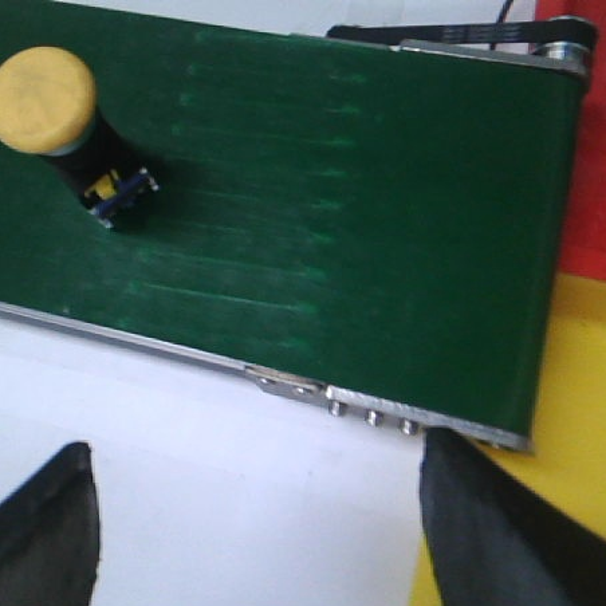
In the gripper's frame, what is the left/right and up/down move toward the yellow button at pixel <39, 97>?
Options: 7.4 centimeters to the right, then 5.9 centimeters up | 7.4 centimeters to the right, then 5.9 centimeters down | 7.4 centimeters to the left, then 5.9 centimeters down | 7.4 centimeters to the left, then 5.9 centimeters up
7.4 centimeters to the left, then 5.9 centimeters up
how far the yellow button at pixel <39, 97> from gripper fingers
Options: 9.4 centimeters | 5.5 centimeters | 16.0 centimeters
16.0 centimeters
